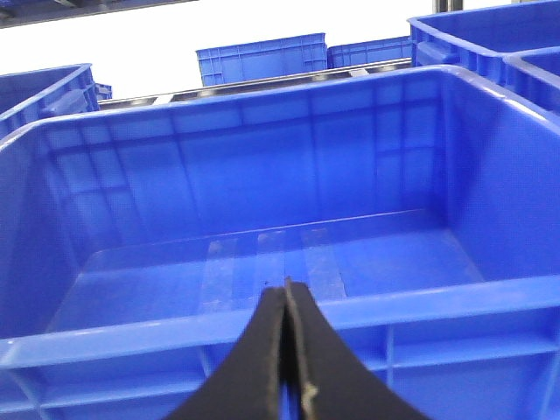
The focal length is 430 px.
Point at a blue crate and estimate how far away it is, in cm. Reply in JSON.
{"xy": [296, 54], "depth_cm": 132.7}
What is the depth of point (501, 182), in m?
0.33
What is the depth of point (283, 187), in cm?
46.4
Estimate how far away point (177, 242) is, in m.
0.49
